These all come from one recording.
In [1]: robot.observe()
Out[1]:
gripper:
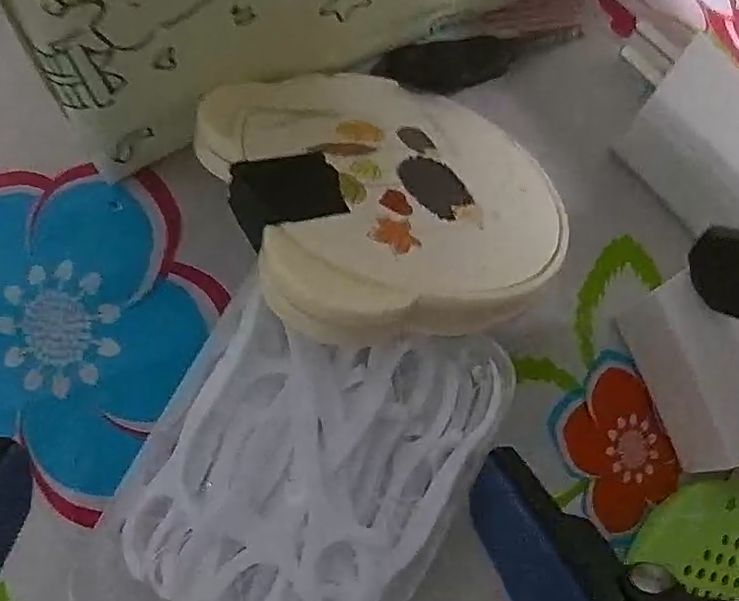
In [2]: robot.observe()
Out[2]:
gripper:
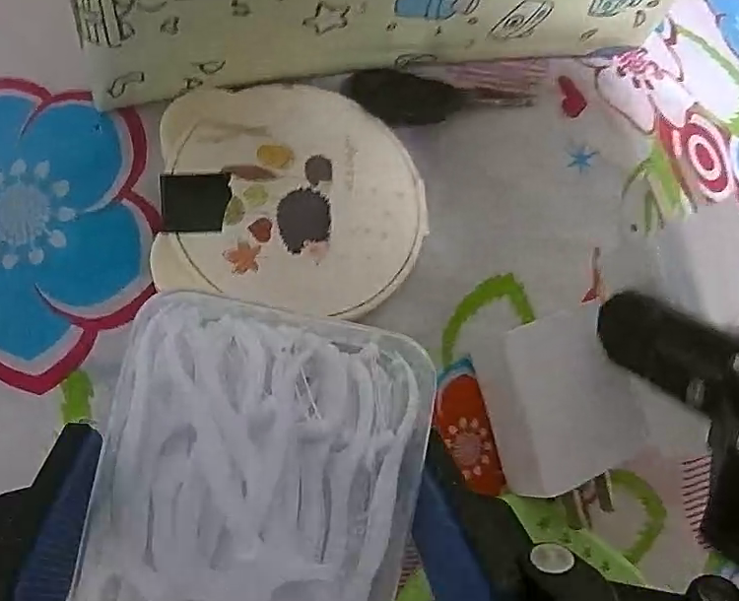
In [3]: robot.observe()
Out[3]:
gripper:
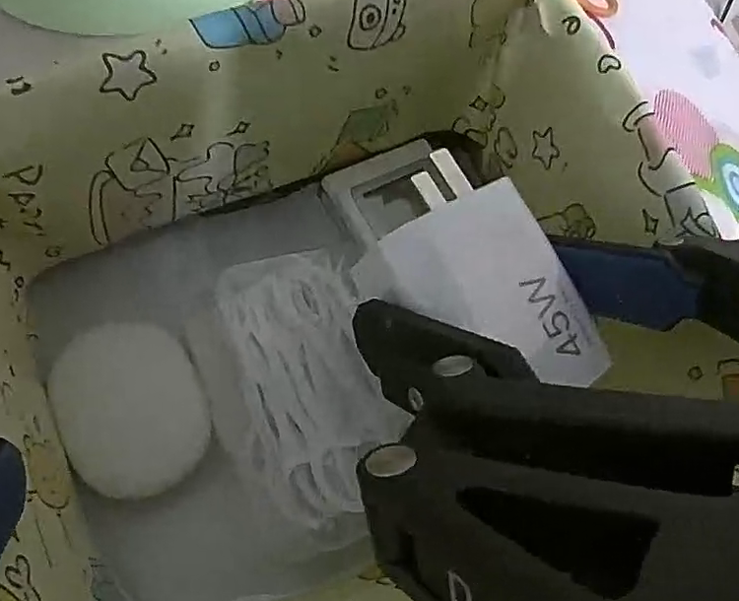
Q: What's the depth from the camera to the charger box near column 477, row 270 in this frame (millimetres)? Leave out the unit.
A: 141
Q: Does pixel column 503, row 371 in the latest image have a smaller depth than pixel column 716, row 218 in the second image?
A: yep
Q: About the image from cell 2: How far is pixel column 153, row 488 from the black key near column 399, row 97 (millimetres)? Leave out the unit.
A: 139
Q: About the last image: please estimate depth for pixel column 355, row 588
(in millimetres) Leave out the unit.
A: 157
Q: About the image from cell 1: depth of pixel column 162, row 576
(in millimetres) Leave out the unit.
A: 107
